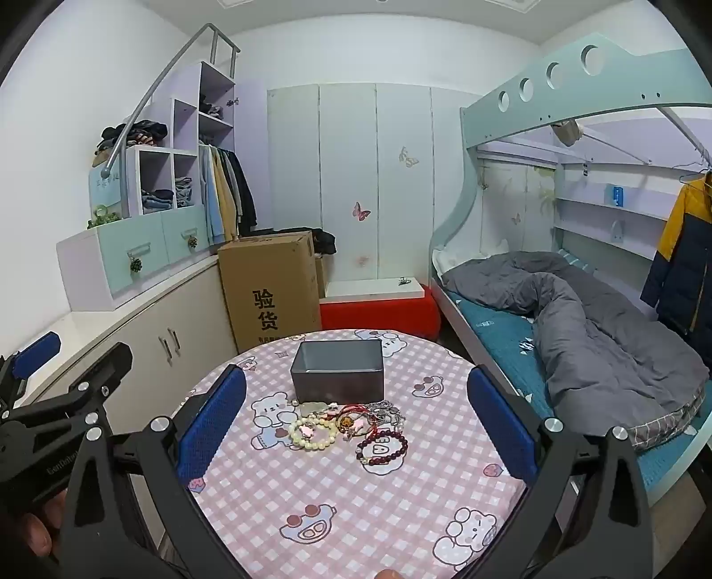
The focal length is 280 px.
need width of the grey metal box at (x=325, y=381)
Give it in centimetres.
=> About 13.8 cm.
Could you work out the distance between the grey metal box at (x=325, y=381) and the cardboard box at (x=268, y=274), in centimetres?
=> About 95.8 cm.
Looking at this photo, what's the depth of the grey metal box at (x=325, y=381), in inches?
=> About 15.6 in.
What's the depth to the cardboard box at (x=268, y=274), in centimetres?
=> About 125.7 cm.
